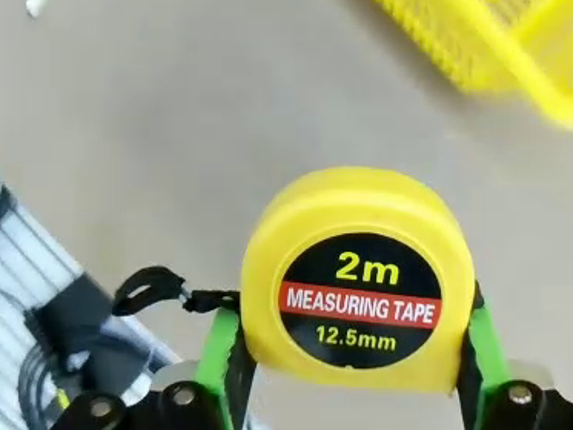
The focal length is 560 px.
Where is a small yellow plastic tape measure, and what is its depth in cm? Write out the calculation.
Position in the image: (357, 284)
Edge pixels: (243, 269), (473, 284)
Apparent size = √((473 - 243)² + (284 - 269)²) = 230 px
True size ≈ 5.1 cm
Depth = focal length × true size / apparent size = 560 × 5.1 / 230 = 12.4 cm
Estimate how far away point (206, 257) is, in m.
0.462
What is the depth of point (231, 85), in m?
0.466
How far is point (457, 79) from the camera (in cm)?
48.0
